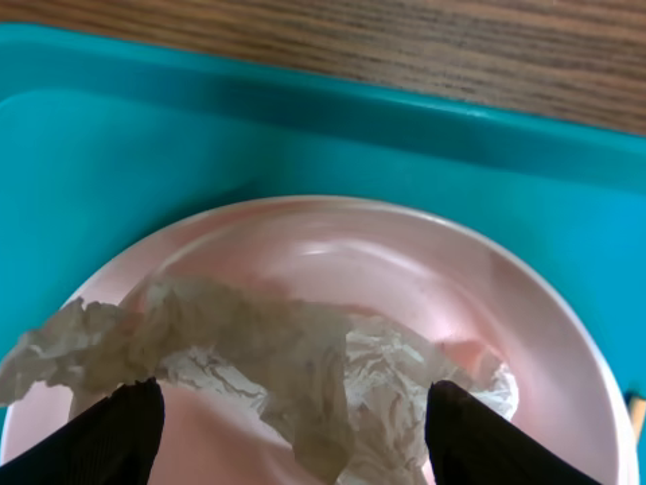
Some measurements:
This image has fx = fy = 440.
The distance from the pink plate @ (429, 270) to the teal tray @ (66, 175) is 0.115 m.
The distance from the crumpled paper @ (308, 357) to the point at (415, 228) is 0.045 m.
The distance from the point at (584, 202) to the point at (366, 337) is 0.079 m.
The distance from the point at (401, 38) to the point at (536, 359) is 0.102 m.
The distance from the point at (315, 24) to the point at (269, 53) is 0.016 m.
